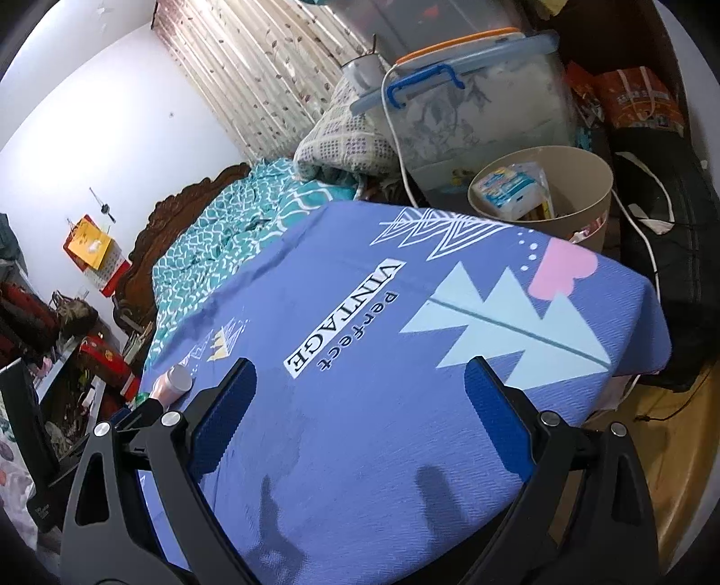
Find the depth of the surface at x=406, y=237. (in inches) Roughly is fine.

14 in

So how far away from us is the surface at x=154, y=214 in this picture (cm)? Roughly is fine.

178 cm

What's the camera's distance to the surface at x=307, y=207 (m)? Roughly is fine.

0.77 m

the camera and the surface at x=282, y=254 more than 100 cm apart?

no

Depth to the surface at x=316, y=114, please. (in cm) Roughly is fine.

145 cm

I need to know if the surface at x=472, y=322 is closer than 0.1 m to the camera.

no

